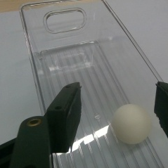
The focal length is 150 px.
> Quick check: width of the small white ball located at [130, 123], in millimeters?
Roughly 38 mm
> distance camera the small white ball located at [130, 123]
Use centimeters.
Roughly 14.4 cm
